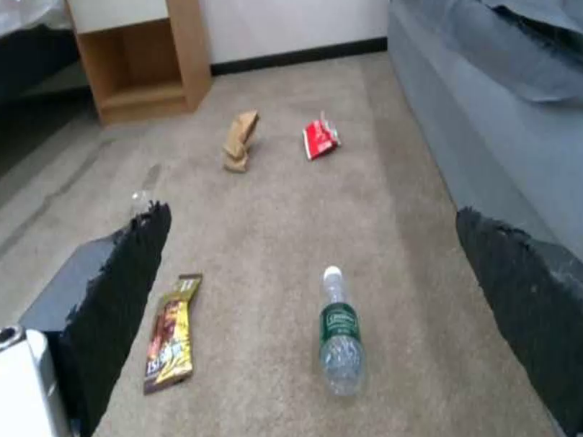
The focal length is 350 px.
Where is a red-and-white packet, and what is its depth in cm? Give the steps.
Position in the image: (319, 139)
Endpoints: (305, 146), (333, 127)
Span in pixels = √((333 − 305)² + (146 − 127)²) = 34 px
Real span ≈ 9.5 cm
Depth = focal length × real span / span in pixels = 350 × 9.5 / 34 = 97.8 cm
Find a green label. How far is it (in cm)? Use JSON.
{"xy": [340, 336], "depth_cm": 47.5}
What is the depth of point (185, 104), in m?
1.424
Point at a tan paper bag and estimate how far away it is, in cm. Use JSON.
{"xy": [241, 140], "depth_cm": 99.9}
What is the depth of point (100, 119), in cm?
146.9
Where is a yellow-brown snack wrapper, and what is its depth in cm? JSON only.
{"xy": [172, 333], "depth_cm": 59.0}
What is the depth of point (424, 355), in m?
0.516
